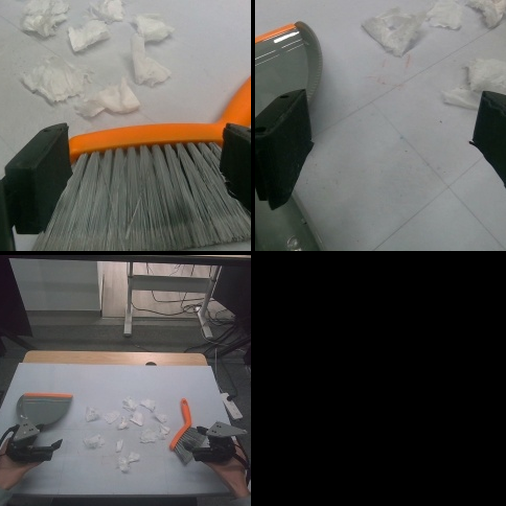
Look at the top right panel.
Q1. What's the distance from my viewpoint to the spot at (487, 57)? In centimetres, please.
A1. 22.5 centimetres

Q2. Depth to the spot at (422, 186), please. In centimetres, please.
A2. 16.1 centimetres

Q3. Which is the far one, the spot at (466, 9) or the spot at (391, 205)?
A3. the spot at (466, 9)

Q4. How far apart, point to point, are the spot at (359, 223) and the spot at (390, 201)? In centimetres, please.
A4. 2.5 centimetres

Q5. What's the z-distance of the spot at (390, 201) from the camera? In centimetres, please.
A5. 15.5 centimetres

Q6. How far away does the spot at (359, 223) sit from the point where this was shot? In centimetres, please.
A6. 14.8 centimetres

